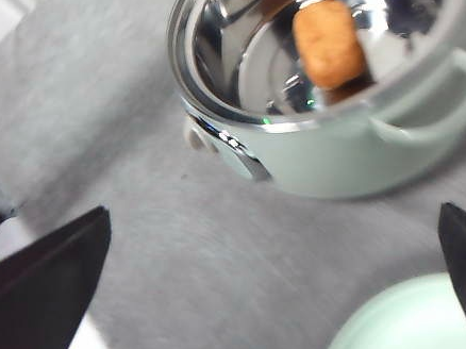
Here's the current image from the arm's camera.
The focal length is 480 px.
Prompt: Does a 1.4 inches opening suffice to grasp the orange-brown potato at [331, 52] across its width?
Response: Nope.

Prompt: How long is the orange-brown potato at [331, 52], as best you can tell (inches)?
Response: 2.8 inches.

